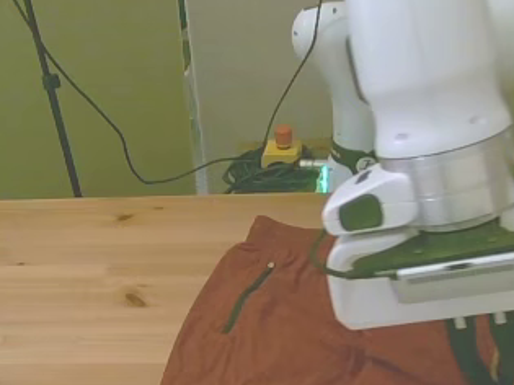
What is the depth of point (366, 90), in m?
0.41
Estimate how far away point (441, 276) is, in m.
0.44
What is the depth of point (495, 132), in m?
0.39
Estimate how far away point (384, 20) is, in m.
0.37
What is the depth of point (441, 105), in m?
0.38
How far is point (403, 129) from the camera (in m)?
0.39
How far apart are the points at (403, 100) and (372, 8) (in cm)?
5.5
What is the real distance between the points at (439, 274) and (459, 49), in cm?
15.1
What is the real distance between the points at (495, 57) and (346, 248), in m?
0.15
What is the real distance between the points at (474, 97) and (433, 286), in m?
0.13
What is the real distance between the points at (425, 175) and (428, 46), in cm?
7.6
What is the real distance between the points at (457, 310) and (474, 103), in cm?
14.6
